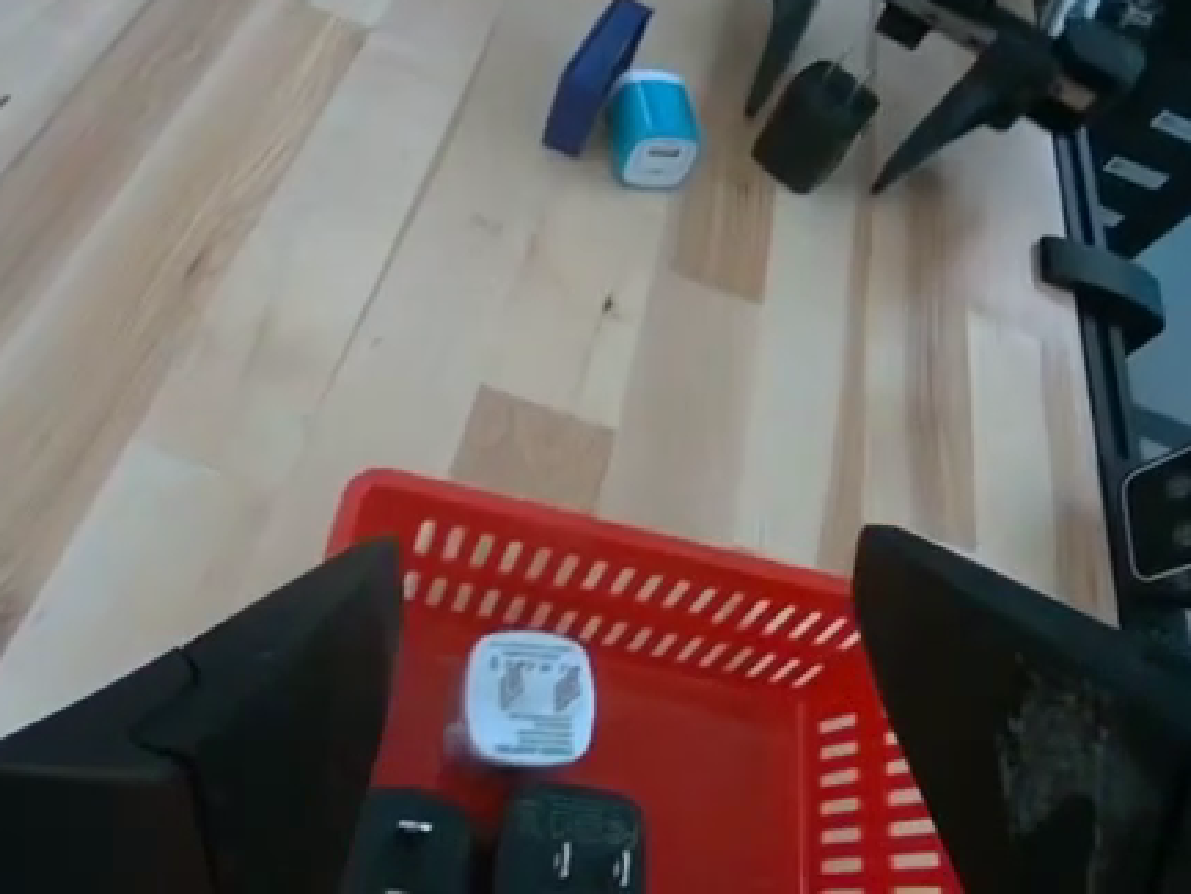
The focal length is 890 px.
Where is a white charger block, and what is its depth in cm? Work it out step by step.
Position in the image: (532, 691)
Edges: (528, 631), (528, 766)
Apparent size = 766 - 631 = 135 px
Physical size ≈ 3.0 cm
Distance = focal length * physical size / apparent size = 890 * 3.0 / 135 = 19.8 cm
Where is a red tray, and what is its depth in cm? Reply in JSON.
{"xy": [777, 647], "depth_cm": 23.6}
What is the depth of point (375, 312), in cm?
29.0
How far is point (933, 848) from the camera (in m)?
0.199
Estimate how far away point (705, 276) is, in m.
0.336
